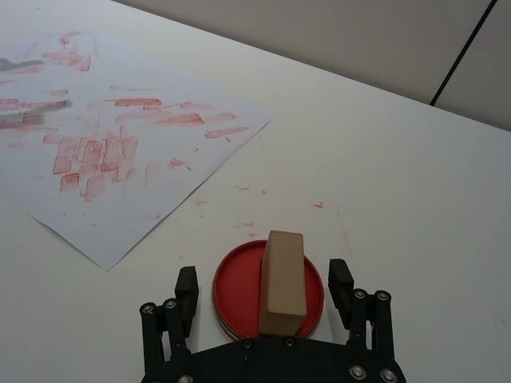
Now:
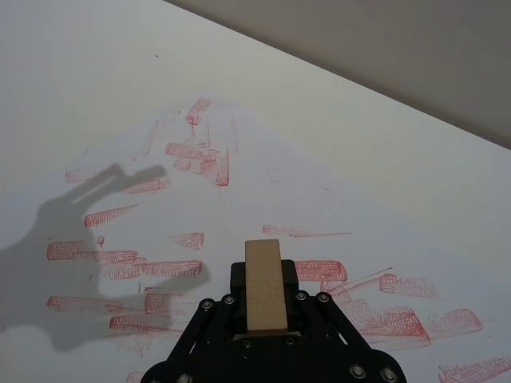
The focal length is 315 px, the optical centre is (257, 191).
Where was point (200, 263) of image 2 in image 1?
[64, 102]
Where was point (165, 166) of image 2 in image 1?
[42, 60]
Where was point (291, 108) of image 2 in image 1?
[139, 37]
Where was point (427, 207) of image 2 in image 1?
[219, 77]
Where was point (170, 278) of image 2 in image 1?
[42, 108]
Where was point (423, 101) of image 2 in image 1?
[233, 36]
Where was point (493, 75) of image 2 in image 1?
[262, 10]
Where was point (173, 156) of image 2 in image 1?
[48, 58]
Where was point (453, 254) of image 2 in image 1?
[229, 94]
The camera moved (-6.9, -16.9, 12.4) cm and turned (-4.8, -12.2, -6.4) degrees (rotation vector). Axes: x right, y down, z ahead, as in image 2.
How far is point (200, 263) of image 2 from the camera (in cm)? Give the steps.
In image 1: (64, 102)
Lens distortion: small
With the camera's turn undone = (64, 102) rotated by (4.8, 12.2, 6.4) degrees = (154, 67)
Shift in y = 67 - 263 = -196 px
Pixels from centre = 67 - 191 = -124 px
Depth = (focal length * move down - pixels from centre * move ahead) / shift = (315 * (-16.9) - (-124) * 12.4) / (-196) = (-5323.5 - (-1537.6)) / (-196) = -3785.9 / (-196) = 19.3 cm
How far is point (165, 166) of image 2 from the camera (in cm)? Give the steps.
In image 1: (42, 60)
Lens distortion: small
With the camera's turn undone = (42, 60) rotated by (4.8, 12.2, 6.4) degrees = (138, 26)
Shift in y = 26 - 166 = -140 px
Pixels from centre = 26 - 191 = -165 px
Depth = (focal length * move down - pixels from centre * move ahead) / shift = (315 * (-16.9) - (-165) * 12.4) / (-140) = (-5323.5 - (-2046)) / (-140) = -3277.5 / (-140) = 23.4 cm
